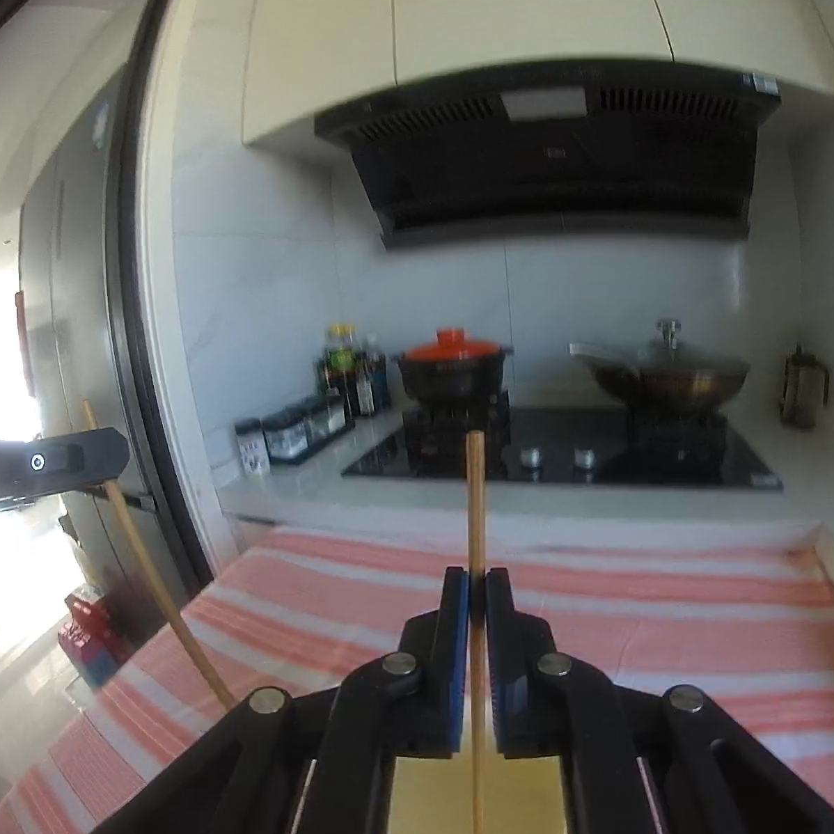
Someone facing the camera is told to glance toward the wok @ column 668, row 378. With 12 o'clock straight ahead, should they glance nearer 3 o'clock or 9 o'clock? 9 o'clock
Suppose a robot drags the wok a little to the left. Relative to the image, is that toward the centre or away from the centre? toward the centre
